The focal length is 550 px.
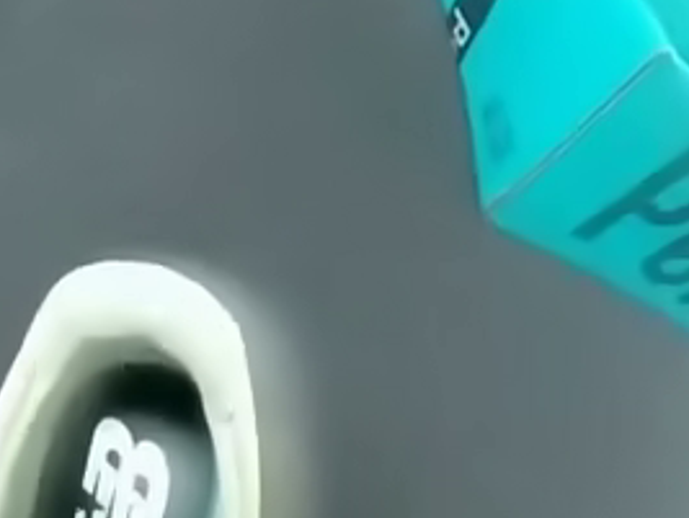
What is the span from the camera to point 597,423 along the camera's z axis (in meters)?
0.298

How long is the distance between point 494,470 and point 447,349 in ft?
0.211

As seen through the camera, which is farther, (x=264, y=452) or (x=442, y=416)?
(x=442, y=416)

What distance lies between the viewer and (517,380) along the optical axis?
0.281 meters

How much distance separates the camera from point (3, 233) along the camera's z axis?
205 millimetres

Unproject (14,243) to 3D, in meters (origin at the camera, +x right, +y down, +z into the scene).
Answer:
(-0.140, -0.012, 0.205)

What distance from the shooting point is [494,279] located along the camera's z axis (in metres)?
0.300

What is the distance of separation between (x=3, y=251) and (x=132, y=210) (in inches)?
2.39

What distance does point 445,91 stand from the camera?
1.158ft

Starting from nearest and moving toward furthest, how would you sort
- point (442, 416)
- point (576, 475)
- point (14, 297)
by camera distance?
point (14, 297), point (442, 416), point (576, 475)

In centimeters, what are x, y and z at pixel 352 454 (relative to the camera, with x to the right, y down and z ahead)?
(0.6, 8.3, 22.7)

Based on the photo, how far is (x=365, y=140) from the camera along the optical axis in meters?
0.303

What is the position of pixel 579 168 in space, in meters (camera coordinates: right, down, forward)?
(0.124, -0.051, 0.263)

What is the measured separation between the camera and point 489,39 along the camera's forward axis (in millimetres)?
331

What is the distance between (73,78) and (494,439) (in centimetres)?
28.2

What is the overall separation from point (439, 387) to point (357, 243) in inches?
3.13

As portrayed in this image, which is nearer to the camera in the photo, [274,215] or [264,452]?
[264,452]

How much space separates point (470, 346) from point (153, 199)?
17.1 cm

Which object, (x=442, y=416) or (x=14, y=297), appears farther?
(x=442, y=416)

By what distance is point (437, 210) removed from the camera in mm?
303

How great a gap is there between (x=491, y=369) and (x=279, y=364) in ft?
0.382

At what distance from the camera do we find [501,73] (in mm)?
313

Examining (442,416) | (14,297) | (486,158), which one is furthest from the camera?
(486,158)
